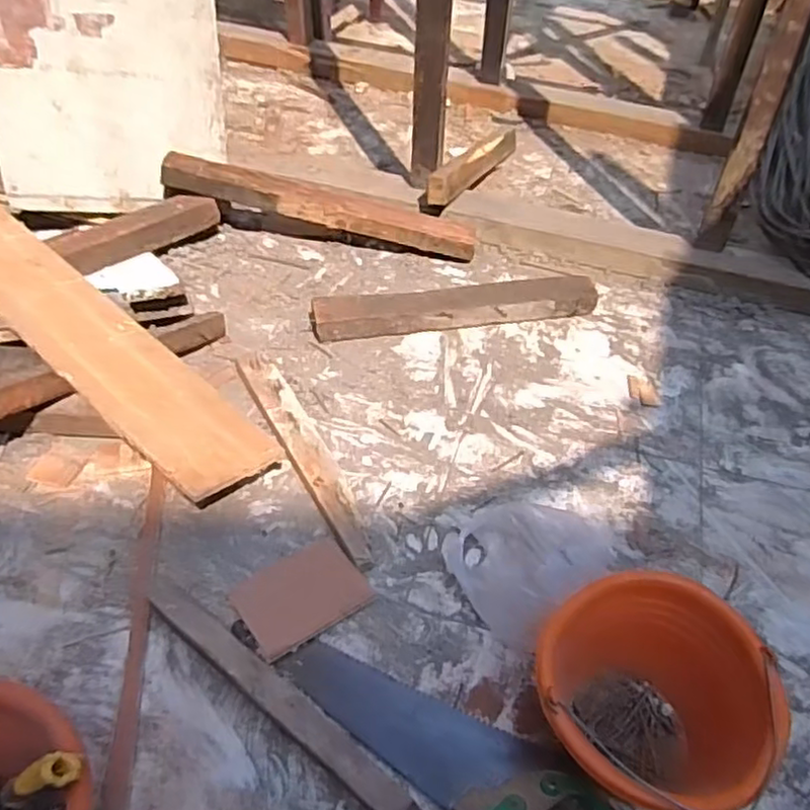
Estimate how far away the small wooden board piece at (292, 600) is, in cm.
90.1
